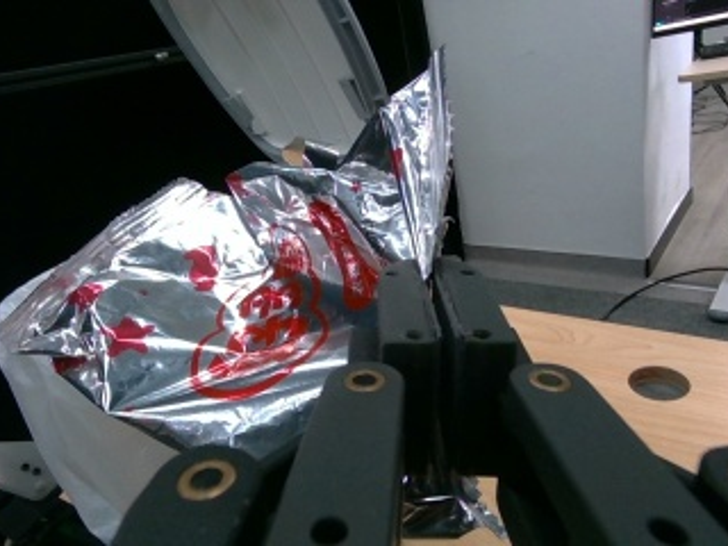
> I need the actual distance from the point at (658,194) to the point at (588,331), not the on-screen one. Use a full sentence.
The distance of the point at (658,194) from the point at (588,331) is about 1.5 metres.
> I need the actual distance from the point at (360,305) to the point at (187,167), not the on-screen one. Use a full sentence.
The distance of the point at (360,305) from the point at (187,167) is about 1.2 metres.
> I need the actual distance from the point at (567,128) to the point at (715,126), not the on-screen one. Use a full sentence.
The distance of the point at (567,128) from the point at (715,126) is about 2.0 metres.
> is the point at (622,96) further away than 1 metre from cam
yes
> Check which of the point at (360,305) and the point at (567,128) is farther from the camera. Use a full sentence.
As for the point at (360,305) and the point at (567,128), the farther away is the point at (567,128).
> When you look at this photo, can you tell me which of the two, the point at (187,167) or the point at (588,331), is positioned farther away from the camera that took it? Use a full sentence.
Depth comparison of the point at (187,167) and the point at (588,331): the farther is the point at (187,167).
